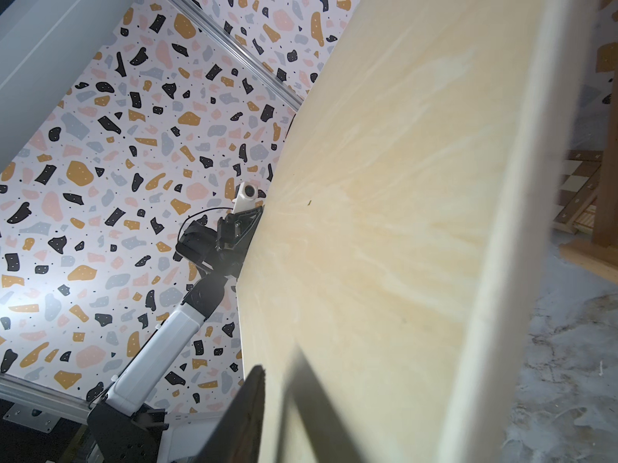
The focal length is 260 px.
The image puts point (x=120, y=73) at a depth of 74 centimetres.
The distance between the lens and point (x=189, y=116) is 80 centimetres.
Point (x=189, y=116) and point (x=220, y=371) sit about 74 centimetres from each other.
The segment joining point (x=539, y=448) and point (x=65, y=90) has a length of 116 centimetres.
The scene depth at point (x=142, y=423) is 43 centimetres.
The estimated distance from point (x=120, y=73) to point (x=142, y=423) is 81 centimetres.
